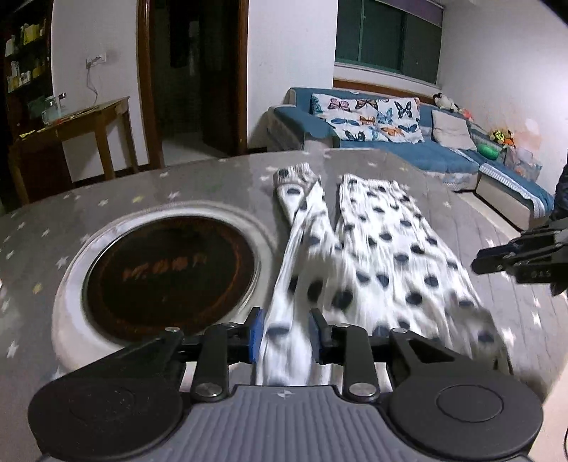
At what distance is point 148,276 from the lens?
291 millimetres

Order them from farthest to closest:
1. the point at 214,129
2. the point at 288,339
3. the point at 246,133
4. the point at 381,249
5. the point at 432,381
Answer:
the point at 214,129
the point at 246,133
the point at 381,249
the point at 288,339
the point at 432,381

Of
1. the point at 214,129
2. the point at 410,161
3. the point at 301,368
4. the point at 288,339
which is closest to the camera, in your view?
the point at 301,368

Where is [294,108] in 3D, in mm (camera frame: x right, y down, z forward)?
(69, -1061, 1769)

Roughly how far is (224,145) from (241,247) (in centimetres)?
238.1

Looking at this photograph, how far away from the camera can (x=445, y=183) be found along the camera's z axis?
1.88m

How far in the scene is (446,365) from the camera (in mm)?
64

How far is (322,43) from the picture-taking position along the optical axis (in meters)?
1.70

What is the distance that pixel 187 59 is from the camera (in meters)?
2.88

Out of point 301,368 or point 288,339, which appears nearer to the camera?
point 301,368

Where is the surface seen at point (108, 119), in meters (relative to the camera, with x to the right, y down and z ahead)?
(-1.028, -0.759, 1.136)

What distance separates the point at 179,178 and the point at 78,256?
0.869ft

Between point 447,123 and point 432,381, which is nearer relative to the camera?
point 432,381

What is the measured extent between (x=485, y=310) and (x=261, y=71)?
2188 millimetres

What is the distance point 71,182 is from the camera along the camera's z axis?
5.769 feet

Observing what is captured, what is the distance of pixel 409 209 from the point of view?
42.0cm

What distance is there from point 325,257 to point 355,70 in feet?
9.37

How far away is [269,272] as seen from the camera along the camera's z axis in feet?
1.00

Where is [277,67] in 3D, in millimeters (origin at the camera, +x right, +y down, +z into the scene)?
(-63, -1484, 1769)

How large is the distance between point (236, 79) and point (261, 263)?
2.06 metres

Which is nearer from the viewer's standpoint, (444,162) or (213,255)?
(213,255)

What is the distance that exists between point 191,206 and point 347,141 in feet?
5.48

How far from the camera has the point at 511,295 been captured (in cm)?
27.3
